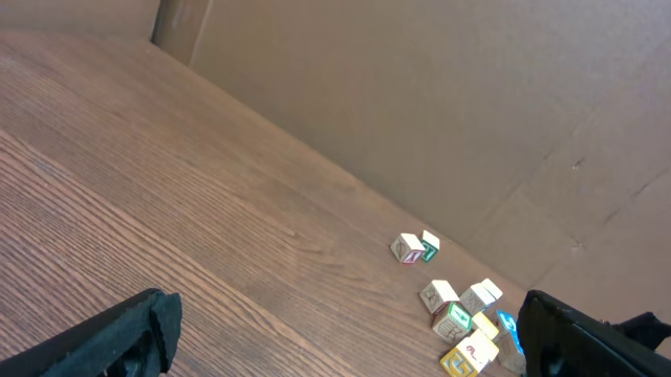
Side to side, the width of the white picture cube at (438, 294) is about 1.5 inches.
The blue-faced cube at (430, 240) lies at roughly 19.9 inches from the camera.
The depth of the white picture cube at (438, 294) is 16.2 inches.
